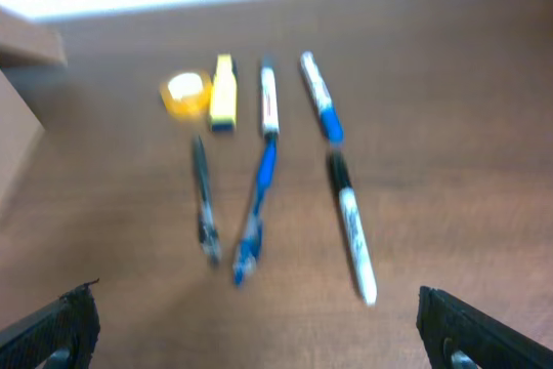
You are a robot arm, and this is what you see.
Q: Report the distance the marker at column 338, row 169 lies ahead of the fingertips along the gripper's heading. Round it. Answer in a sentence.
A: Moving straight along its axis, the tool tip reaches the level of the marker at column 338, row 169 after 19 cm.
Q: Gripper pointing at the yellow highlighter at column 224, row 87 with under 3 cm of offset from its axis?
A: no
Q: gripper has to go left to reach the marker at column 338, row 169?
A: no
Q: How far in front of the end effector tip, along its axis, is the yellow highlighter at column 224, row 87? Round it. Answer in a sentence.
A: The forward offset of the yellow highlighter at column 224, row 87 from the gripper's fingertips along the tool axis is 30 cm.
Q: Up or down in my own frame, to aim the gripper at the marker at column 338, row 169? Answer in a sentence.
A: For pointing at the marker at column 338, row 169, the required vertical shift in the gripper's own frame is down.
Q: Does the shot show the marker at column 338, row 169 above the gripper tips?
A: Yes.
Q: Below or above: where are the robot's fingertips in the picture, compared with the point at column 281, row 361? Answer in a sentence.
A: In the picture, the robot's fingertips are above the point at column 281, row 361.
